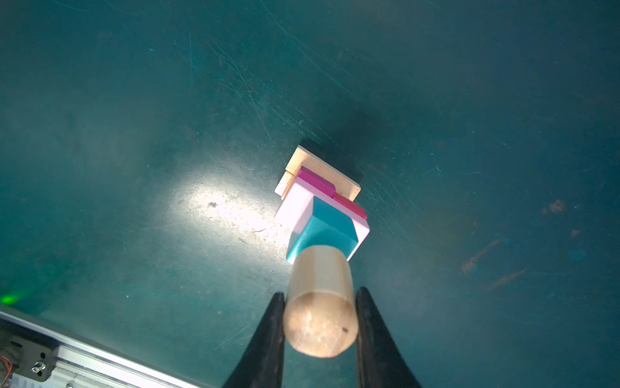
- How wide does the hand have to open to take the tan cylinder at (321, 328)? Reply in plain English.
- I'd say 1.0 inches.
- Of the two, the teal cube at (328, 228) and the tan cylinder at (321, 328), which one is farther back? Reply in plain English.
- The farther one is the teal cube.
